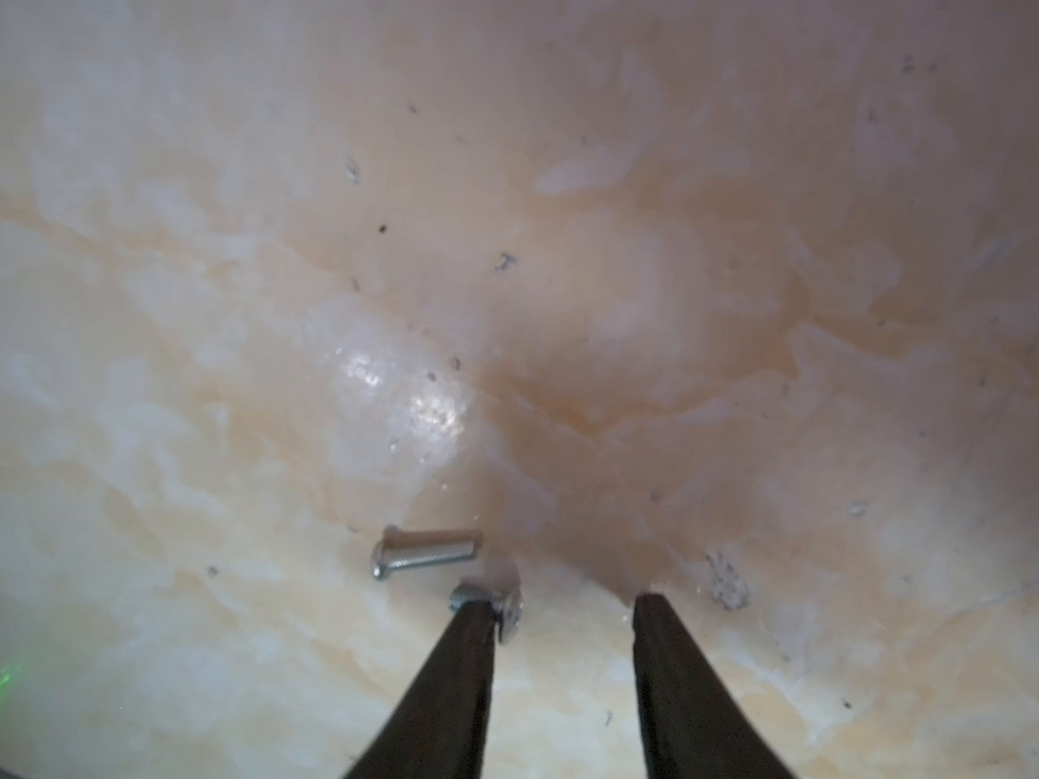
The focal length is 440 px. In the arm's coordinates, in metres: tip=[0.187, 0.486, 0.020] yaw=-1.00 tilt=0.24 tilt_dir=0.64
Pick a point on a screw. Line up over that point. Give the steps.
Screw: pixel (422, 548)
Going straight down, the gripper lands at: (560, 607)
Offset right in the image: about -0.031 m
Offset up in the image: about 0.014 m
Image right, in the arm's axes = (cos(yaw), sin(yaw)) = (cos(-1.00), sin(-1.00)) = (0.540, -0.841)
Image up, in the arm's axes = (-sin(yaw), cos(yaw)) = (0.841, 0.540)
Move = offset right * image right + offset up * image up = -0.031 * (0.540, -0.841) + 0.014 * (0.841, 0.540) = (-0.005, 0.034) m
New position = tip + move = (0.187, 0.486) + (-0.005, 0.034) = (0.182, 0.520) m
Distance to move = sqrt((-0.005)^2 + 0.034^2) = 0.034 m
Lined up before the move (within 0.02 m)? 0.034 >= 0.02, so no
